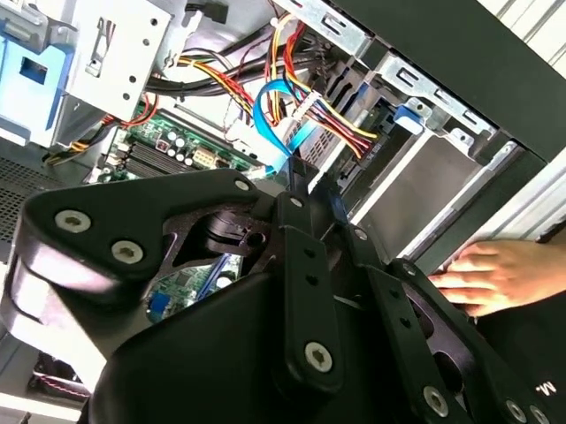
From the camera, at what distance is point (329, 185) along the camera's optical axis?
0.155m

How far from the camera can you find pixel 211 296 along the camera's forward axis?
0.252 ft

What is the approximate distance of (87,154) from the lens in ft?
1.190

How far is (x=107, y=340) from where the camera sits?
6.5 cm

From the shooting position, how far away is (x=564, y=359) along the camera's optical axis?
59.2 cm

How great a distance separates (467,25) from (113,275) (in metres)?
0.186

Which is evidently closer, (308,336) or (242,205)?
(308,336)

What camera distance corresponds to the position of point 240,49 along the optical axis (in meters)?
0.317

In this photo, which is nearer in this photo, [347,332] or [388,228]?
[347,332]

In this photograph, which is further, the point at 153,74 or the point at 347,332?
the point at 153,74

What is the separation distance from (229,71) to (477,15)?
181 mm

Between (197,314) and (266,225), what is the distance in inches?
1.84

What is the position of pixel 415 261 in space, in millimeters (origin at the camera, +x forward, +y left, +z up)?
(242, -93, -35)

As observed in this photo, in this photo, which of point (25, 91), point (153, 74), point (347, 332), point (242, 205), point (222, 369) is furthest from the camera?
point (153, 74)

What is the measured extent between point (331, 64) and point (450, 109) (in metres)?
0.135

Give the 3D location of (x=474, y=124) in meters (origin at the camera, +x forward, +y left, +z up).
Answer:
(0.196, -0.109, 0.049)

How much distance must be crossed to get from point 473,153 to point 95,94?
21.8cm

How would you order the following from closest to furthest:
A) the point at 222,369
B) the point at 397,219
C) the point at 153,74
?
the point at 222,369 → the point at 153,74 → the point at 397,219

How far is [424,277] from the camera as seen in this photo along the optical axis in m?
0.120

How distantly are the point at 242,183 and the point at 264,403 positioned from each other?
6.9 centimetres

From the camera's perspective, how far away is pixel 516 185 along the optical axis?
0.212 meters

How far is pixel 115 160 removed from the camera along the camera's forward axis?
33.9 centimetres

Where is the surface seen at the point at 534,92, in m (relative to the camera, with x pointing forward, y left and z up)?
(0.184, -0.135, 0.063)
